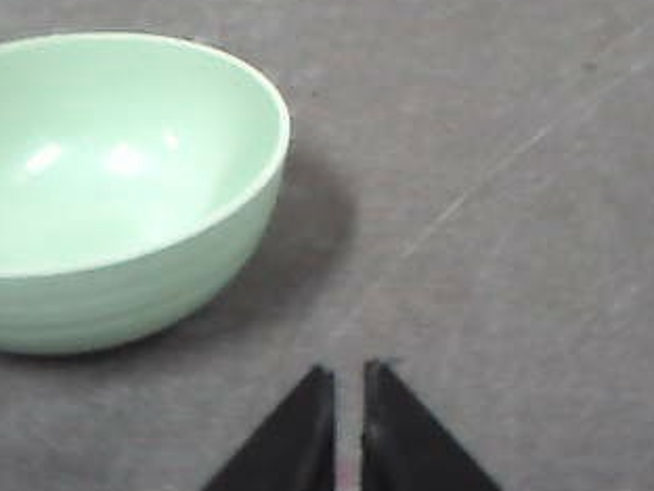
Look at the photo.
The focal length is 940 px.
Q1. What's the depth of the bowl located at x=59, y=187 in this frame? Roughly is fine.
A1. Estimated at 361 millimeters.

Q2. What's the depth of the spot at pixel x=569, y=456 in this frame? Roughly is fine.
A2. Estimated at 265 millimeters.

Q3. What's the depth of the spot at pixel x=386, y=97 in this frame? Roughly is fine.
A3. Estimated at 420 millimeters.

